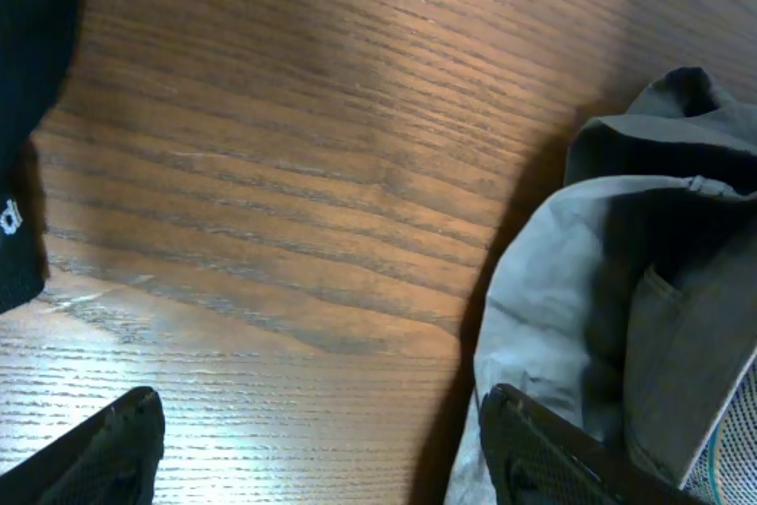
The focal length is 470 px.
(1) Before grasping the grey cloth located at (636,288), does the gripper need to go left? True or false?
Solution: False.
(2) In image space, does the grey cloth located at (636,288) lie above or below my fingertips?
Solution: Above.
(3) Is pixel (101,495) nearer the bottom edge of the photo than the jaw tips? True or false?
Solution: True.
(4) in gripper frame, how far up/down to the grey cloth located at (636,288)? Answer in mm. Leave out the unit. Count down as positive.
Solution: 40
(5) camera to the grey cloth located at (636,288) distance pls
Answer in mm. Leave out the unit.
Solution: 215
